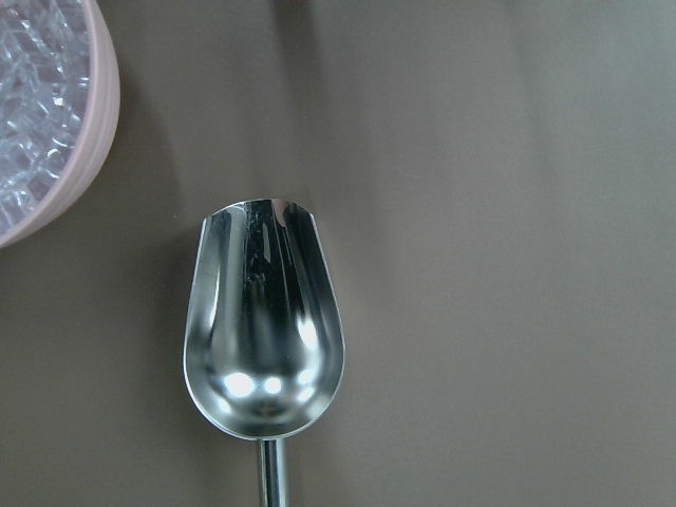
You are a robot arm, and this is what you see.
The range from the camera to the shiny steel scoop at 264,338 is 30.1 centimeters.
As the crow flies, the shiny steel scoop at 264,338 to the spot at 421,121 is 17.5 centimeters.
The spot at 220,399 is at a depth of 29.6 centimeters.
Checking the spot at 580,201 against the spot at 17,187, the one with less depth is the spot at 17,187.
